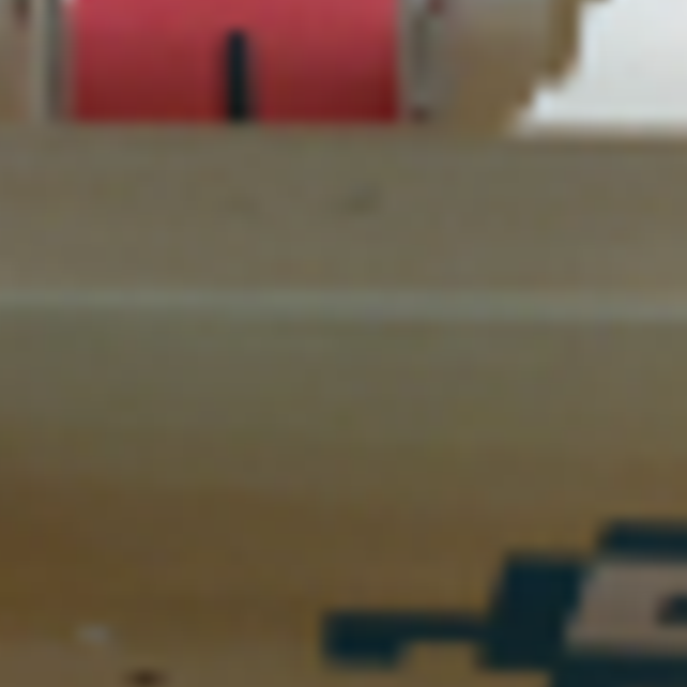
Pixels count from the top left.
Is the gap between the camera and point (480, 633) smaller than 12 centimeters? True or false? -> False
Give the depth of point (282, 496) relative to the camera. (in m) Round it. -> Approx. 0.14 meters
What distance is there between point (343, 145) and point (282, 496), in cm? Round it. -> Approx. 3 centimeters
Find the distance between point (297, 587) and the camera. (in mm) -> Approx. 153 millimeters
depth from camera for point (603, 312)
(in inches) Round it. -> Approx. 4 inches
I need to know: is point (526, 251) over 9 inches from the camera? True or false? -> False
